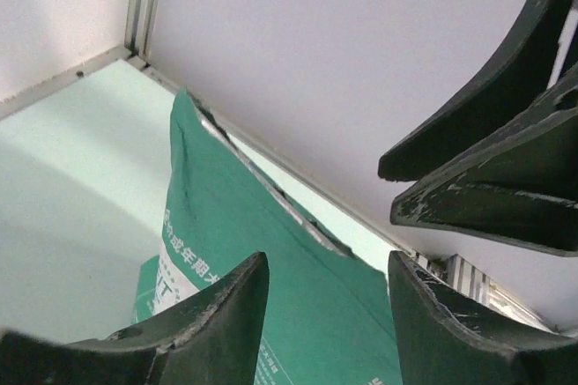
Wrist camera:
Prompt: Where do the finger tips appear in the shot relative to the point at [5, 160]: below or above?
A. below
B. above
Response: A

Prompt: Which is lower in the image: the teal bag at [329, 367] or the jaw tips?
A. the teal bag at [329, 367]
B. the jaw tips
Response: A

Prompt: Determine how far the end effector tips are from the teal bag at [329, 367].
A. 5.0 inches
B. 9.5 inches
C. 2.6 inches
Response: C

